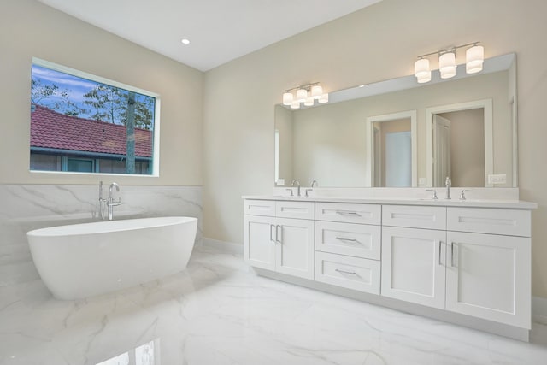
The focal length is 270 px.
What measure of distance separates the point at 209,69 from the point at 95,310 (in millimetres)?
3487

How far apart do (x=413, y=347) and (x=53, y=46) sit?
4098mm

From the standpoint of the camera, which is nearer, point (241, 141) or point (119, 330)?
point (119, 330)

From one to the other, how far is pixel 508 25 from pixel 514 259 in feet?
5.88

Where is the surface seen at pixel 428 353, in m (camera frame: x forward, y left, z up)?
(1.54, -0.89, -0.98)

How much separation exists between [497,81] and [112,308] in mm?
3526

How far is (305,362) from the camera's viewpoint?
1452mm

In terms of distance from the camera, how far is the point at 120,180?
3.29m

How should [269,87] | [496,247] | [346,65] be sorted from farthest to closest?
1. [269,87]
2. [346,65]
3. [496,247]

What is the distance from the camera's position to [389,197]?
8.37ft

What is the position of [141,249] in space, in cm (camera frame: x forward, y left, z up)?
(250, 124, -62)

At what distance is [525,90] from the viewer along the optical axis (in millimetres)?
2031

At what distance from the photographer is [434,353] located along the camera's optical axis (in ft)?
5.05

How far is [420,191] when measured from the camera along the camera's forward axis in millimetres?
2387

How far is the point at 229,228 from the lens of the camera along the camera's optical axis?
3.91 metres

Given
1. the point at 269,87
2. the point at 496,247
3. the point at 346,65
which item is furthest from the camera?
the point at 269,87

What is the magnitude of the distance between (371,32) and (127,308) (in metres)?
3.33

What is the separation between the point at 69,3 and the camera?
106 inches

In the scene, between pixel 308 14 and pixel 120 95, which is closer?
pixel 308 14

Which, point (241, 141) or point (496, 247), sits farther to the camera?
point (241, 141)

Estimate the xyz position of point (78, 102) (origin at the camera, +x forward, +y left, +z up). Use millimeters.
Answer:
(3154, 2306, 948)

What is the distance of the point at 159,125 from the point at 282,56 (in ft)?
6.29

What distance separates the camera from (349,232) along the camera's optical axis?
87.9 inches
